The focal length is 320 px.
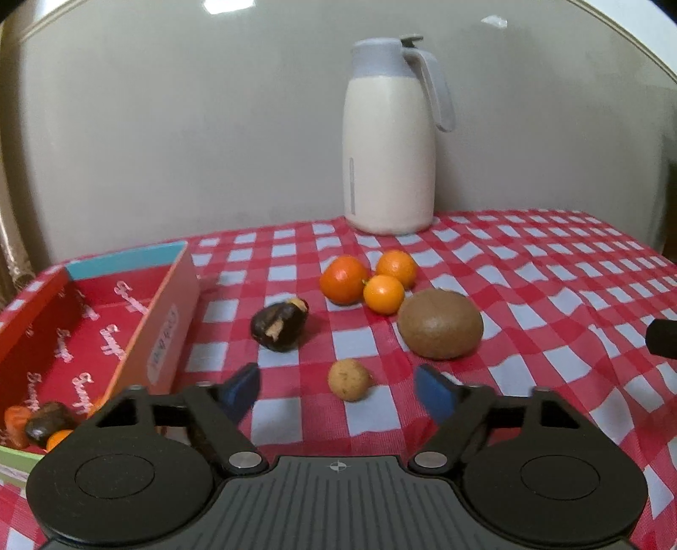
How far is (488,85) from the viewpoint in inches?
17.08

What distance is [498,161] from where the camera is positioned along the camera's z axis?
50.7cm

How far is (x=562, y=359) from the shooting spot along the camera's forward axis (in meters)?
0.19

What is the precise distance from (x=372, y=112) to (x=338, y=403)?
12.83 inches

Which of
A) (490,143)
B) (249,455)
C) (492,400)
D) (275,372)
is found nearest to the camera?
(249,455)

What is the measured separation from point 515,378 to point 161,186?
1.828 feet

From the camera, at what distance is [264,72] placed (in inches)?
15.65

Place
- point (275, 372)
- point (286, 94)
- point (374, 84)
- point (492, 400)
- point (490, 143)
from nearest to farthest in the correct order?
point (492, 400)
point (275, 372)
point (374, 84)
point (286, 94)
point (490, 143)

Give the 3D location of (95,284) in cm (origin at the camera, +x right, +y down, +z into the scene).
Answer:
(-26.6, -0.8, 27.3)

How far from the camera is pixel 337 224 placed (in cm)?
45.5

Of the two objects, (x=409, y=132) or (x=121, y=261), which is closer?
(x=121, y=261)

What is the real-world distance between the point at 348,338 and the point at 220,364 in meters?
0.10

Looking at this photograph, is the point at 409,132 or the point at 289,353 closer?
the point at 289,353

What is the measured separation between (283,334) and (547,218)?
0.54 m

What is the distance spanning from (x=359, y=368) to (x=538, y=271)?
255 mm

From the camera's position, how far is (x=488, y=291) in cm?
27.3

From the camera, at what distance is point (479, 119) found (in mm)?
467

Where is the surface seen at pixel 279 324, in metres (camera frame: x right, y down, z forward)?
(-0.040, 0.022, 0.213)

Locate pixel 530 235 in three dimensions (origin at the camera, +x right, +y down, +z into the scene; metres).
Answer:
(0.290, -0.086, 0.409)

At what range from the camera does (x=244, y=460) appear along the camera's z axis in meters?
0.06

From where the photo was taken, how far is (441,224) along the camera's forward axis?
43.7 centimetres

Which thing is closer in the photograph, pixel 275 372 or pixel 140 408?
pixel 140 408

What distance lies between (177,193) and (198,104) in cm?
15.5
